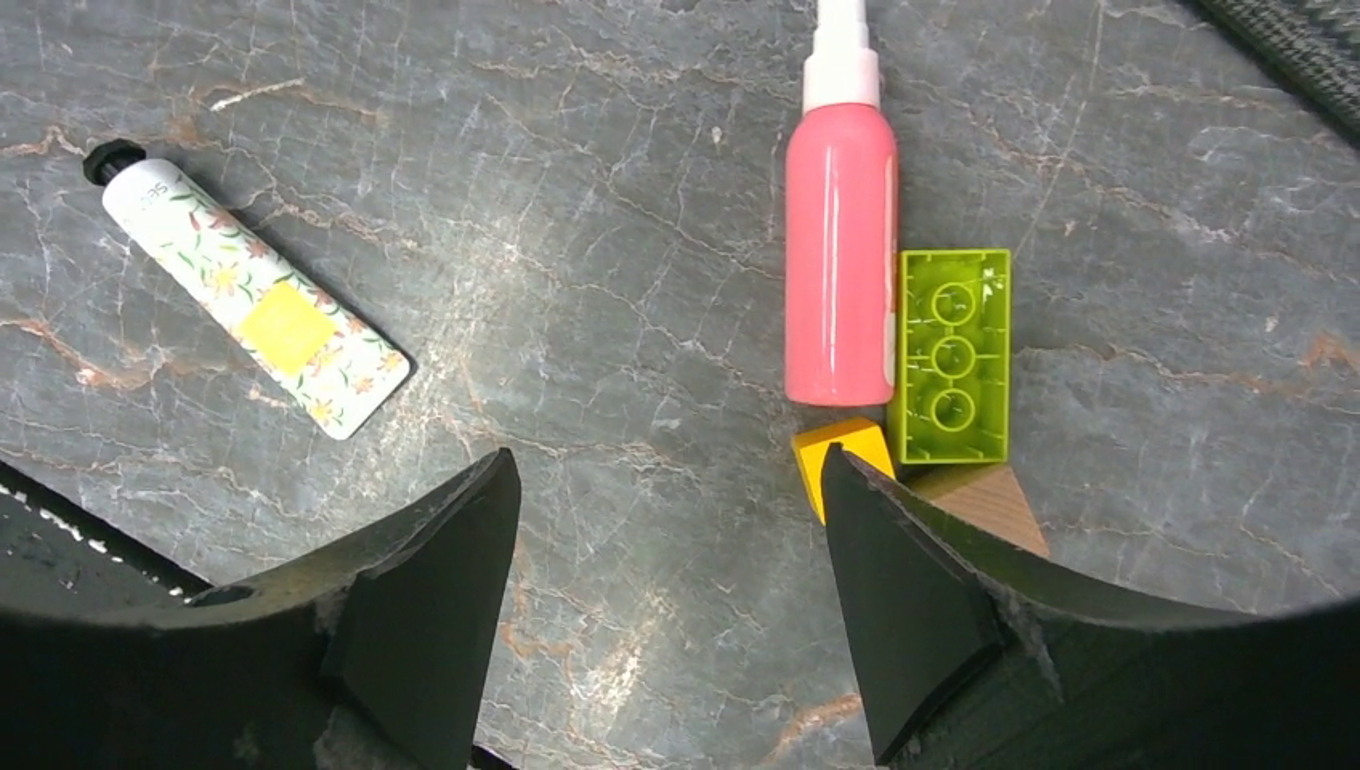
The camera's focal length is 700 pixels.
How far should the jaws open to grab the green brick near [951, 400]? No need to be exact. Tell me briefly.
Something like 34 mm.

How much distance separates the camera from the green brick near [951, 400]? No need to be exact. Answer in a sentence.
The green brick near [951, 400] sits about 212 mm away.

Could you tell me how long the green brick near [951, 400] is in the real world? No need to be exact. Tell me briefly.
around 64 mm

